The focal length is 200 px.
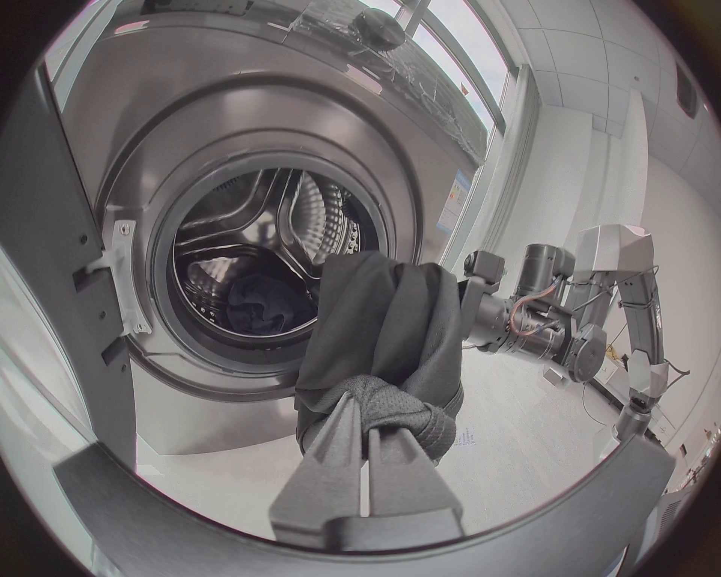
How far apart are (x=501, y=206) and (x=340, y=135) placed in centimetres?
206.7

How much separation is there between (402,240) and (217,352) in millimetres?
326

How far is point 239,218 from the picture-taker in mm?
385

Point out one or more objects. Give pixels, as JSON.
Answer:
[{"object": "garment", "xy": [389, 316]}]

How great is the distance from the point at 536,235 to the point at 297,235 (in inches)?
93.02

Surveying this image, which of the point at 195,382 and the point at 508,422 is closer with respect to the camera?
the point at 195,382

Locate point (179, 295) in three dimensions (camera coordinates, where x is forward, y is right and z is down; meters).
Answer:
(0.206, -0.244, 0.010)

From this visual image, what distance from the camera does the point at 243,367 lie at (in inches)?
10.07

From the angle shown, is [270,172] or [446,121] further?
[270,172]

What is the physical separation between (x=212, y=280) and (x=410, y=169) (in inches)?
19.59

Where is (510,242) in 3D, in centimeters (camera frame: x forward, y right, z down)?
(184.1, 169.9, -51.2)

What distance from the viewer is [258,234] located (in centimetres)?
42.9

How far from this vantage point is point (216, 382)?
9.56 inches

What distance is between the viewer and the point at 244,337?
31.1cm

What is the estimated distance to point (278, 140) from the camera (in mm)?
151

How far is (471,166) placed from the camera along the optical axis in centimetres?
29.3

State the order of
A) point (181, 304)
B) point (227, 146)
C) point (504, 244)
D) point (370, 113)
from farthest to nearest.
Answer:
point (504, 244)
point (181, 304)
point (370, 113)
point (227, 146)

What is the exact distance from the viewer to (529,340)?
15.1cm
